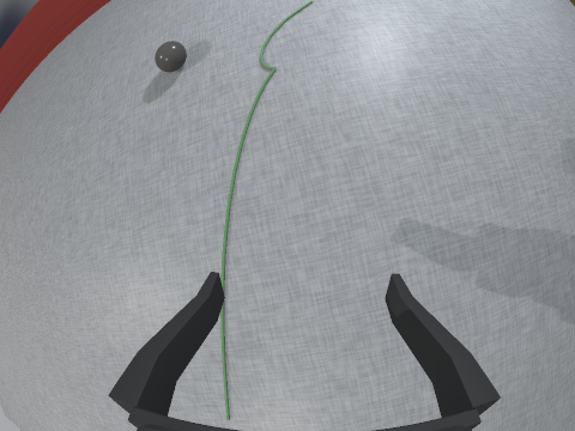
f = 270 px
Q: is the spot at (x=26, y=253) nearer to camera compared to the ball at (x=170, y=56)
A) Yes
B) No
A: B) No
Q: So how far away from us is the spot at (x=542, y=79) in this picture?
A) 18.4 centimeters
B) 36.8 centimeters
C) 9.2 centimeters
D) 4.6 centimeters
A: A) 18.4 centimeters
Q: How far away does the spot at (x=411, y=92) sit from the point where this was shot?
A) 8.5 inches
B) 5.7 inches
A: A) 8.5 inches
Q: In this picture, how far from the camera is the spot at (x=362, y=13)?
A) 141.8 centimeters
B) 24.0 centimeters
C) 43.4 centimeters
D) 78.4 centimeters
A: B) 24.0 centimeters
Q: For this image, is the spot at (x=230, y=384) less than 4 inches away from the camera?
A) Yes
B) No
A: B) No
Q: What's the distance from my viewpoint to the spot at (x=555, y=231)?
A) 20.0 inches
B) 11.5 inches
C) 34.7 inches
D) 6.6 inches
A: D) 6.6 inches
